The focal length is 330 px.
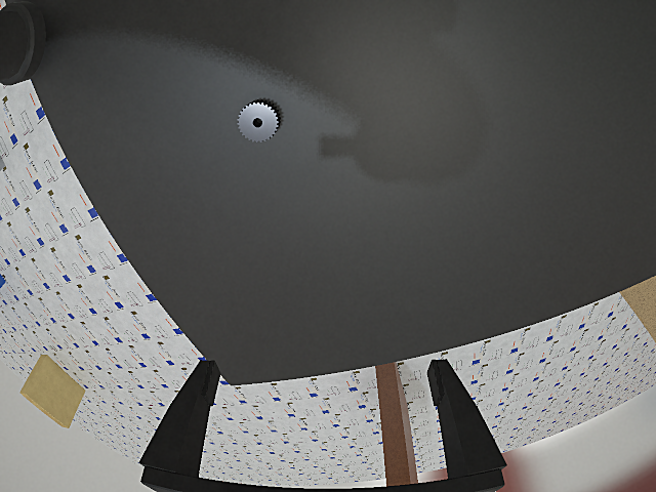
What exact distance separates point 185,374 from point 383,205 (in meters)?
2.25

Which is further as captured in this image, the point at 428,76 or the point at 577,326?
the point at 577,326

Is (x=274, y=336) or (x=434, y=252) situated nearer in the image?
(x=434, y=252)

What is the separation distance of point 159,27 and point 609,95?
0.42 meters

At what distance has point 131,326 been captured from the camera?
5.800 ft

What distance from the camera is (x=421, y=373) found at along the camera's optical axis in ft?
6.51

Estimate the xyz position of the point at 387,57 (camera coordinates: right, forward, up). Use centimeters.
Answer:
(4.7, 22.6, 14.8)

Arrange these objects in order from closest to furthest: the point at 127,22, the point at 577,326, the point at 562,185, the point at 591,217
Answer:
the point at 127,22
the point at 562,185
the point at 591,217
the point at 577,326

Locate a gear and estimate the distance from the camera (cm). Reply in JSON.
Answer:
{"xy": [253, 125], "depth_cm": 24.5}

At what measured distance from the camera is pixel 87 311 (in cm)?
171.4

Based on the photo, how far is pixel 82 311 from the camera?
1718 mm

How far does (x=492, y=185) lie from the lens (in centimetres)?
28.7

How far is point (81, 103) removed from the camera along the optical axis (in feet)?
0.77

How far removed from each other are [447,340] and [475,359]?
1.80 meters

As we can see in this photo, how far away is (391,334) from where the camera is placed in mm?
408

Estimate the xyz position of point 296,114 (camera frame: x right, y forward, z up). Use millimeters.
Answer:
(-26, 254, 108)

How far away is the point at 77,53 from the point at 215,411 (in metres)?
2.73

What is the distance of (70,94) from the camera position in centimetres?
22.8
